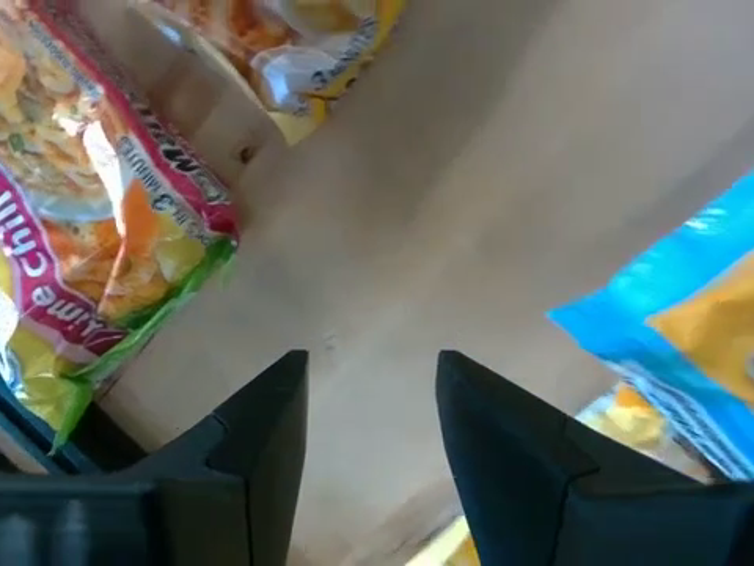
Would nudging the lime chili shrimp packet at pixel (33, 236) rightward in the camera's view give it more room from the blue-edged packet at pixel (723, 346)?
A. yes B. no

B. no

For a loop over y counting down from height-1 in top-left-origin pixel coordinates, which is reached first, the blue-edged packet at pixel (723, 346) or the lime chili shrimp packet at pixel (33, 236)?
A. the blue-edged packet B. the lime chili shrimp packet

A. the blue-edged packet

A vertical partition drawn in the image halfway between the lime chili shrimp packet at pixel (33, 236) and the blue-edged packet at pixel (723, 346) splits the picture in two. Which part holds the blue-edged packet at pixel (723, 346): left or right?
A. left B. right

B. right

